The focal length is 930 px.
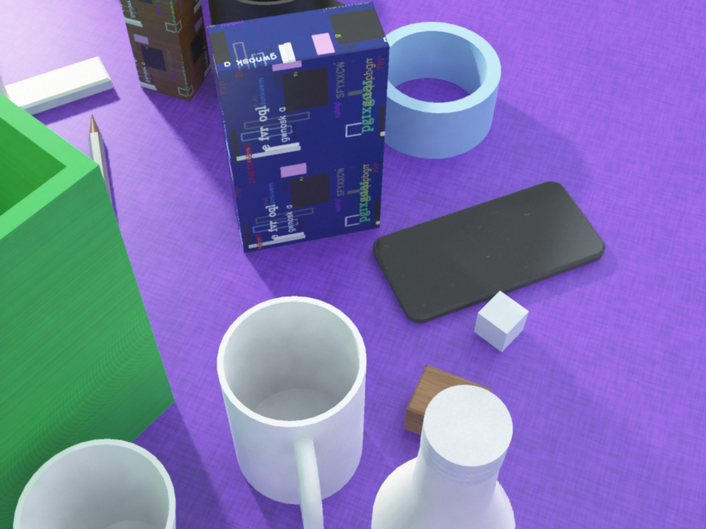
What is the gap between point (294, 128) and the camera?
551 mm

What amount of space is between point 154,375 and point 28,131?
7.12 inches

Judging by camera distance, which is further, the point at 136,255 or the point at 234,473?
the point at 136,255

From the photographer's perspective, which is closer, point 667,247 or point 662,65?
point 667,247

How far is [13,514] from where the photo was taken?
1.621 feet

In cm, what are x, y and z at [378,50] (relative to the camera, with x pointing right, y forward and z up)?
(1.4, 51.7, 11.9)

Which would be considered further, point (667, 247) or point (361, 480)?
point (667, 247)

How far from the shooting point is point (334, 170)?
1.938 ft

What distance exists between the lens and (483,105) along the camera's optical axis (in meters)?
0.664

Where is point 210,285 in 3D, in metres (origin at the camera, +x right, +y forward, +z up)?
(-0.095, 0.623, -0.014)

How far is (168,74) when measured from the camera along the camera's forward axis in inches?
27.75

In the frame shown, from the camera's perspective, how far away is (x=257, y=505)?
53.6cm

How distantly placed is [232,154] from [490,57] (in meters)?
0.233

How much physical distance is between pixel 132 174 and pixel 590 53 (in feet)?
1.244

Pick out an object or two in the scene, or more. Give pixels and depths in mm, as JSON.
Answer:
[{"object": "mug", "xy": [295, 383], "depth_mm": 569}, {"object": "box", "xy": [303, 122], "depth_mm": 549}]

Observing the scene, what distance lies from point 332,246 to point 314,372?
0.383ft

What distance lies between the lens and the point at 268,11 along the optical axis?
2.082 ft

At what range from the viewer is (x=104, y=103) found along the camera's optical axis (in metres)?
0.720
